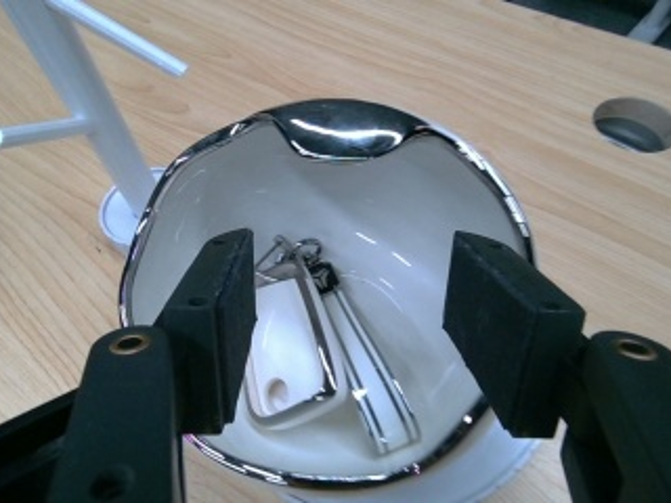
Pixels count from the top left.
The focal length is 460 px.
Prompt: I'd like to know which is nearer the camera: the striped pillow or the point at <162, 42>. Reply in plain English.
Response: I don't see the striped pillow anywhere in the frame.

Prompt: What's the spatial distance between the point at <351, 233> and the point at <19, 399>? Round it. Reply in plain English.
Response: Estimated: 18 centimetres.

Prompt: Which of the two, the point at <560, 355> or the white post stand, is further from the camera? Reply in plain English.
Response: The white post stand lies farther out.

